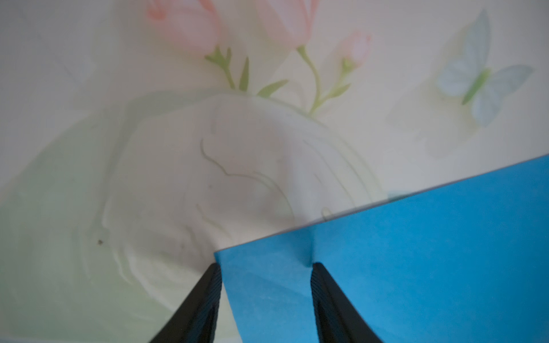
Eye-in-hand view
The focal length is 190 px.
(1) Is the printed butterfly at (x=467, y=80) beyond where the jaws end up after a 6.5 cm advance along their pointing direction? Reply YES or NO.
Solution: NO
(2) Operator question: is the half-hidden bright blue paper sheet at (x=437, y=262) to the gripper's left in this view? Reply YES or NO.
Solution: NO
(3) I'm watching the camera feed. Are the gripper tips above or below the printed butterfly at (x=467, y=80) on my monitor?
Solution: Below
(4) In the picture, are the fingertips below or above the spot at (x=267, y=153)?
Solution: Below
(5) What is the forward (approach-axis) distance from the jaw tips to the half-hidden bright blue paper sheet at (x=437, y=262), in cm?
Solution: 1.1 cm
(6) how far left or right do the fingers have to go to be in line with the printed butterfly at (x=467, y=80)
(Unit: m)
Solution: Right: 0.088 m
